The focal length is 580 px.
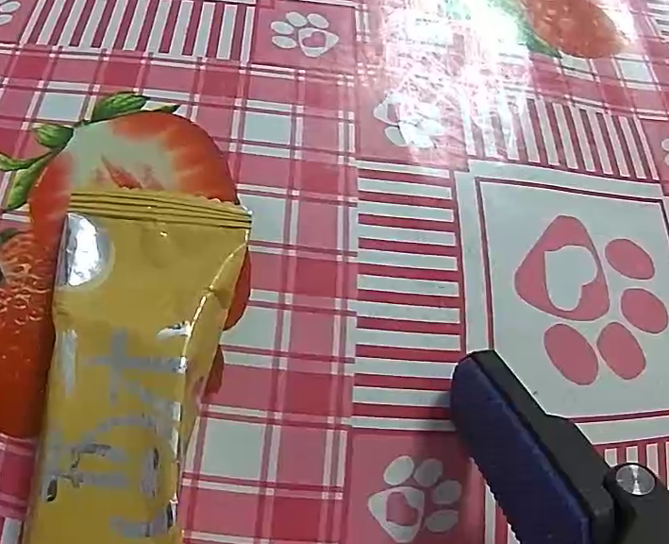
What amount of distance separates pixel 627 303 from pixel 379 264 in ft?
0.226

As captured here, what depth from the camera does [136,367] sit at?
0.098 meters

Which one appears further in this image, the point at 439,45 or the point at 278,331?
the point at 439,45

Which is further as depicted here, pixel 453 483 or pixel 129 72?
pixel 129 72

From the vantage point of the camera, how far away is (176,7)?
0.505 feet

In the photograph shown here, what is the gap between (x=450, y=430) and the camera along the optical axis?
120 millimetres

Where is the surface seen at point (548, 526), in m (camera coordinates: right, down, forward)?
(0.034, 0.039, 0.080)

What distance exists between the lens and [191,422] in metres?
0.103

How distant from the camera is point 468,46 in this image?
167 millimetres

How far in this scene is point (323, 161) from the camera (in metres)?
0.141

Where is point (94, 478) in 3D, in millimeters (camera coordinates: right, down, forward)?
(-38, 36, 88)

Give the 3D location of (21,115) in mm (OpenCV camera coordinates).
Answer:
(-80, -39, 130)

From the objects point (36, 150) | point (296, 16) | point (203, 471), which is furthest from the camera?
point (296, 16)

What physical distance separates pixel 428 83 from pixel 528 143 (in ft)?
0.109

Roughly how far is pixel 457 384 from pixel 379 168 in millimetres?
57

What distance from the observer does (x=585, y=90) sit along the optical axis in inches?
6.66

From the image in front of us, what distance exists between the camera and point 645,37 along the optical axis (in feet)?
0.619

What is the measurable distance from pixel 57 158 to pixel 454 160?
0.101 m

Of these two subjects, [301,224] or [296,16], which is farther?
[296,16]

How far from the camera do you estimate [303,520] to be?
0.349ft

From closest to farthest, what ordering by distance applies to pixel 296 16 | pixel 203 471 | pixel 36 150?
pixel 203 471 < pixel 36 150 < pixel 296 16

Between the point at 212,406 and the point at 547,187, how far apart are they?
0.336 feet

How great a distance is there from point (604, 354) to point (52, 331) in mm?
128
